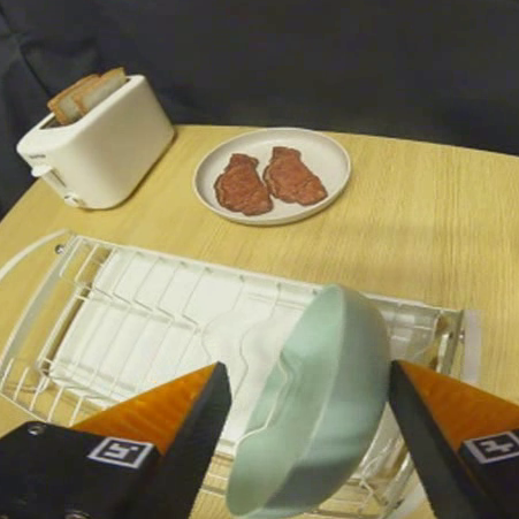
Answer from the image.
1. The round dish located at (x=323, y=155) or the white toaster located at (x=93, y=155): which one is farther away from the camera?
It's the round dish.
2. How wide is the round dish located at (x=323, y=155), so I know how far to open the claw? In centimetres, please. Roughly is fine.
About 20 cm, judging by the image.
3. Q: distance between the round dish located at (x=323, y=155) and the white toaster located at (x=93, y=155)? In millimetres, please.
Looks like 291 mm.
